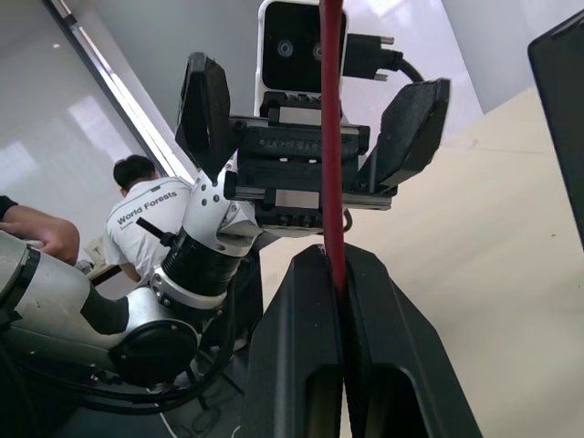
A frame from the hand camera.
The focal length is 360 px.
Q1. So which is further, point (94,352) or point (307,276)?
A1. point (94,352)

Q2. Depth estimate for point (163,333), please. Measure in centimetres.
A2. 28.1

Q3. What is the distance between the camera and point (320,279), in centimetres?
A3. 7.1

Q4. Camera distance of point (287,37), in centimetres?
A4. 16.4

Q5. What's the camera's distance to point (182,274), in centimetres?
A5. 27.9

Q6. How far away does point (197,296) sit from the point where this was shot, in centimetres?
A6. 28.3

